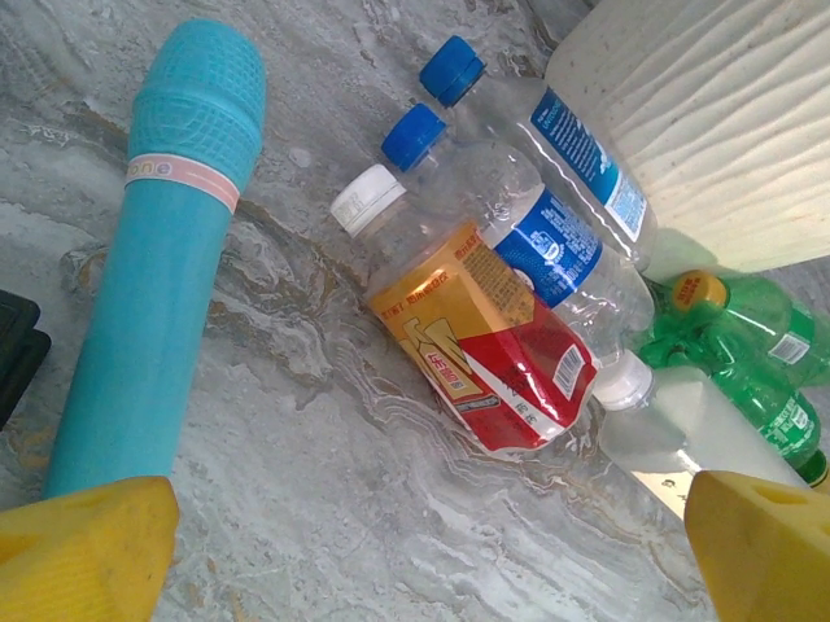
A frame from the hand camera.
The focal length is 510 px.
**Question:** From the camera's view, which way should the blue-capped bottle at 516,110 not be slid if it is meant to get closer to the green bottle at 785,331 sideways: left or right?
**Answer:** left

**Question:** If a laser pointer held at the blue-capped bottle at 516,110 put its dot on the green bottle at 785,331, in which direction across the image was it shining, left or right?
**Answer:** right

